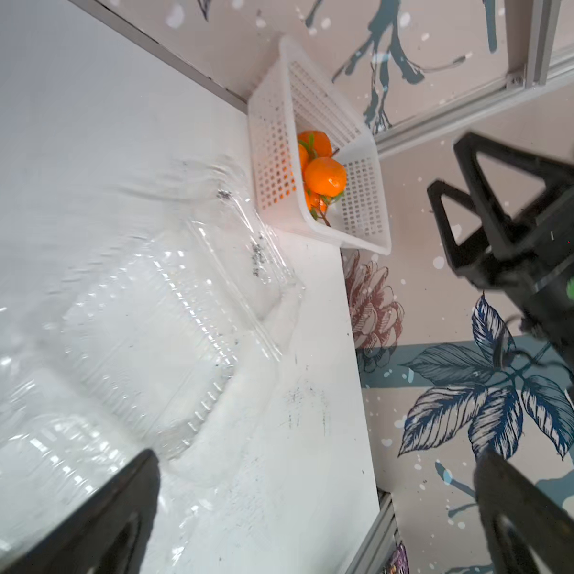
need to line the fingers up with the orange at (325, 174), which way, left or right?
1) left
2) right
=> 2)
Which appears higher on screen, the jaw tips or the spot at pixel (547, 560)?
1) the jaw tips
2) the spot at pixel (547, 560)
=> 1)
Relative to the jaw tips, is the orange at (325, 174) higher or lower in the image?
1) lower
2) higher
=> 2)
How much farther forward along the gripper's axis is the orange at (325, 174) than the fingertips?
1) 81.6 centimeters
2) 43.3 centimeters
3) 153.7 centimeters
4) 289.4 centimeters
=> 2)
